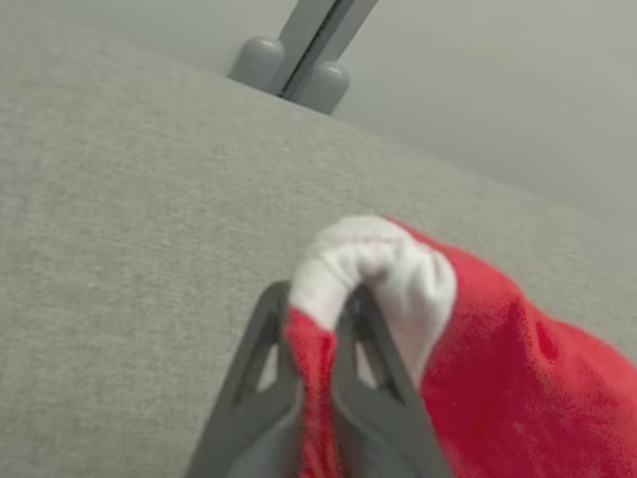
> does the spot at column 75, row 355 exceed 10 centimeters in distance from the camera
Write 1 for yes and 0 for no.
1
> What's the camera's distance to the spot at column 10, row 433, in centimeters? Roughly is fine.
17 centimeters
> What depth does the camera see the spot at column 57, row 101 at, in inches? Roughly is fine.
10 inches
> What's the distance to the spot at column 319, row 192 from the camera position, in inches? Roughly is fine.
12 inches
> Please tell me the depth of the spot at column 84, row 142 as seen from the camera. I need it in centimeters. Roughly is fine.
25 centimeters
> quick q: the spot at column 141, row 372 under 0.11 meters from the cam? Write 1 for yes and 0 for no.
0
